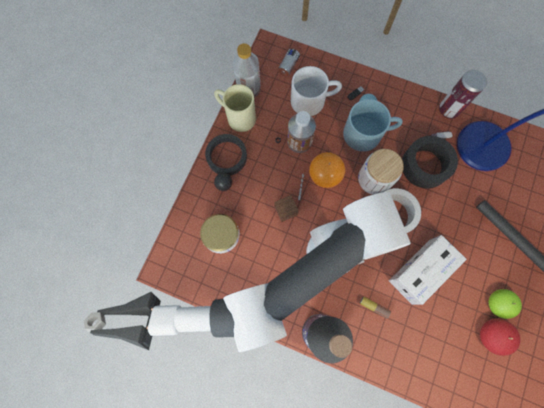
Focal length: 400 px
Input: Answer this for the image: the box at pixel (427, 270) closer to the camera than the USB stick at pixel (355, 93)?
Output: yep
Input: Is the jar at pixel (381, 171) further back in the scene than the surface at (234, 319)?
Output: yep
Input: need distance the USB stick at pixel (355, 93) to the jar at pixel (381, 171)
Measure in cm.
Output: 25.5cm
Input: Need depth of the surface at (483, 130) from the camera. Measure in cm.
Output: 94.4cm
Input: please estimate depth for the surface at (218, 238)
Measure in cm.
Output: 87.1cm
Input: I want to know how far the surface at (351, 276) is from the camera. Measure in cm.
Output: 88.2cm
